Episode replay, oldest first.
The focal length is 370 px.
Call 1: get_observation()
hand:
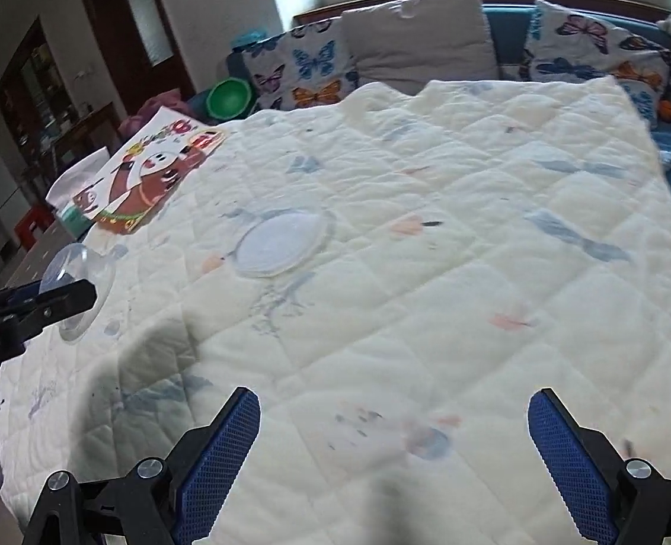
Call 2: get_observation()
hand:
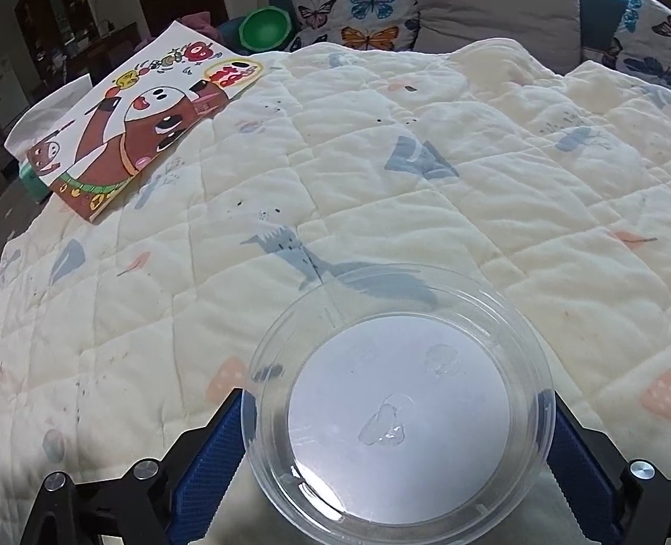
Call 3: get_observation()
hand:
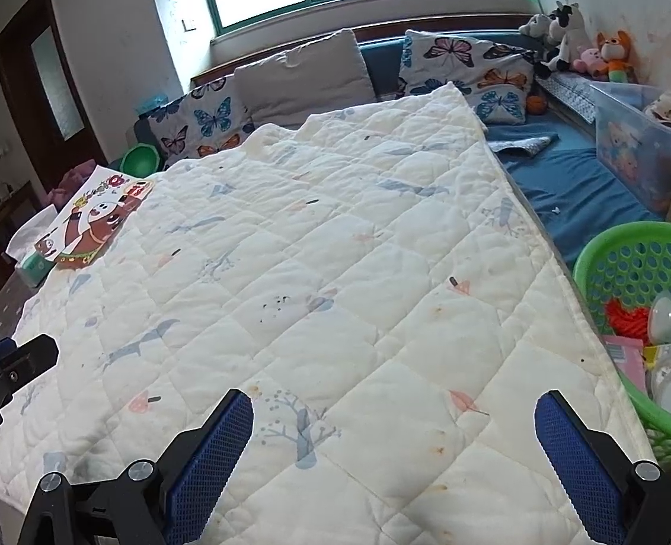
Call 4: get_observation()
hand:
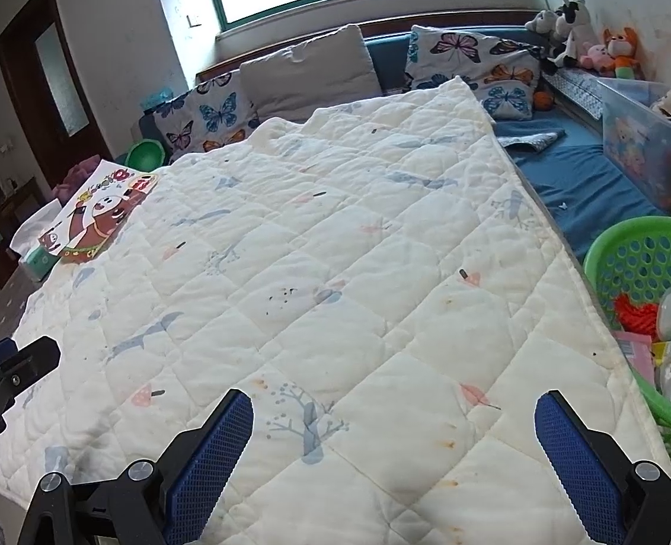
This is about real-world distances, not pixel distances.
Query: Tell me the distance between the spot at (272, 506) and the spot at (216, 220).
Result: Around 35.8 centimeters.
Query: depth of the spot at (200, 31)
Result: Around 187.4 centimeters.
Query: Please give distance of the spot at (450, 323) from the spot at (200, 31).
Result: Around 249.1 centimeters.
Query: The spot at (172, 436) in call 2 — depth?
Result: Around 13.5 centimeters.
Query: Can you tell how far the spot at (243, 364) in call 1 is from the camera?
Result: Around 23.3 centimeters.
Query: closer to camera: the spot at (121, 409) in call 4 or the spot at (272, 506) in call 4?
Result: The spot at (272, 506) in call 4.
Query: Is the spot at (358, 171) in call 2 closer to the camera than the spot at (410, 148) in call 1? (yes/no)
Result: Yes.
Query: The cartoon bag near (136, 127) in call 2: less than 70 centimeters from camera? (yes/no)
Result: Yes.
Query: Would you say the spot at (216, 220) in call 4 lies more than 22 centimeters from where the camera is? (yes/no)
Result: Yes.
